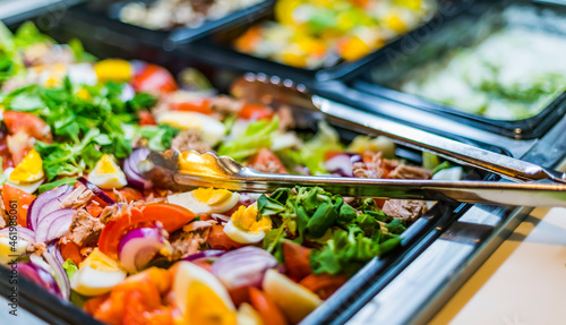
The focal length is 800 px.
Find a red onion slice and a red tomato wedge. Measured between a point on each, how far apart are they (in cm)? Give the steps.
Red onion slice: pixel (243, 266), depth ≈ 51.2 cm
Red tomato wedge: pixel (142, 219), depth ≈ 55.1 cm
Difference in the image plane ≈ 7.8 cm
Depth difference = 55.1 − 51.2 = 3.9 cm
Straight-line distance = √(difference in the image plane² + depth difference²) = √(7.8² + 3.9²) = 8.7 cm
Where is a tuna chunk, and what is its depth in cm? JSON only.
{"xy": [84, 228], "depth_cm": 55.5}
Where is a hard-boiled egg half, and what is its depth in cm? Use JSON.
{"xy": [206, 201], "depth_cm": 58.3}
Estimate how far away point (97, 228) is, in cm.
55.4
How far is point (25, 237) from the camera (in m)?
0.569
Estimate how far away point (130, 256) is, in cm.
53.1
